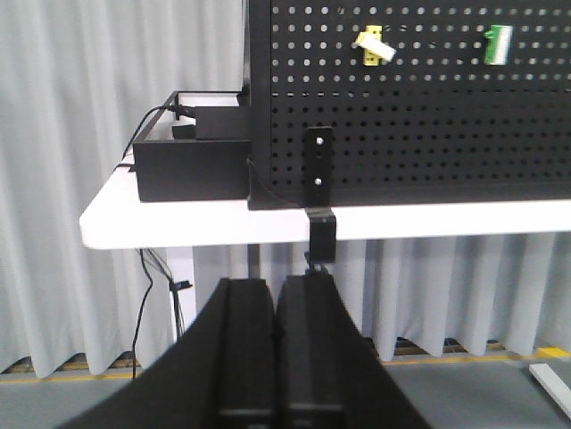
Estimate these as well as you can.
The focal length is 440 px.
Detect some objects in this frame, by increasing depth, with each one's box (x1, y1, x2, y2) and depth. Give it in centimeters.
- yellow and white object: [355, 31, 396, 65]; 43.0 cm
- green and white object: [484, 25, 513, 65]; 43.7 cm
- black clamp: [304, 127, 336, 271]; 47.3 cm
- black pegboard: [250, 0, 571, 205]; 47.7 cm
- black box: [133, 91, 250, 202]; 50.3 cm
- black clamp: [169, 281, 193, 292]; 78.0 cm

